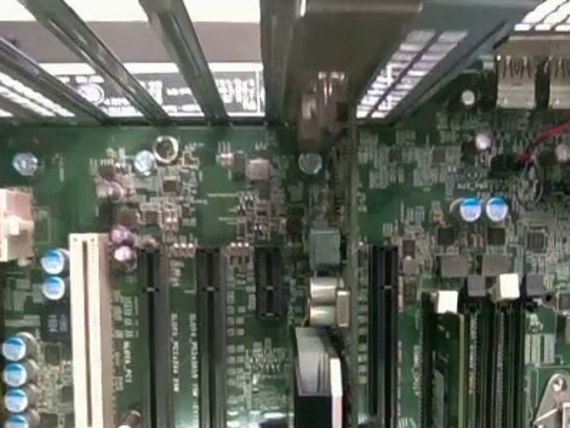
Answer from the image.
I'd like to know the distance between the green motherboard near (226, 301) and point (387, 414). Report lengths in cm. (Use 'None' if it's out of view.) 7.1 cm
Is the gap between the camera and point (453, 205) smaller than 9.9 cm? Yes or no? no
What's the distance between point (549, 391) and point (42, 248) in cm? 19.2 cm
